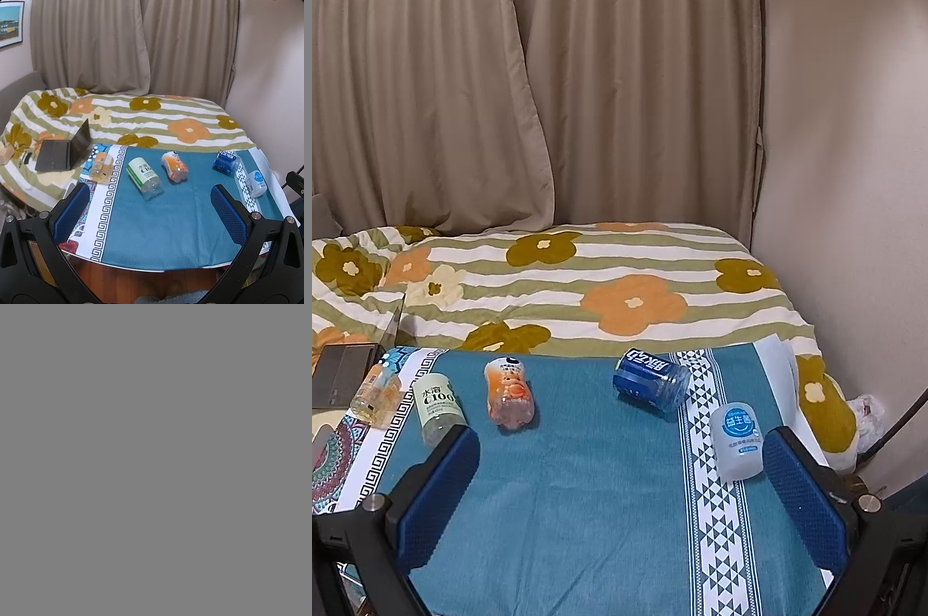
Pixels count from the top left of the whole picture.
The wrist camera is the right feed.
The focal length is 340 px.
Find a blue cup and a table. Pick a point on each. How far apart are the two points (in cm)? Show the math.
Blue cup: at (650, 380), depth ~ 41.5 cm
Table: at (617, 538), depth ~ 31.0 cm
Offset in the image plane ~ 16.2 cm
Depth offset = 41.5 - 31.0 = 10.5 cm
Total distance = sqrt(offset in the image plane**2 + depth offset**2) = sqrt(16.2**2 + 10.5**2) = 19.3 cm
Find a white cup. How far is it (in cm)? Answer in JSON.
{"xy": [738, 440], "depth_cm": 33.6}
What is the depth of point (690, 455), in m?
0.39
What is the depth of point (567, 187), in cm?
140.8
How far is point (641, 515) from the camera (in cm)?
33.0
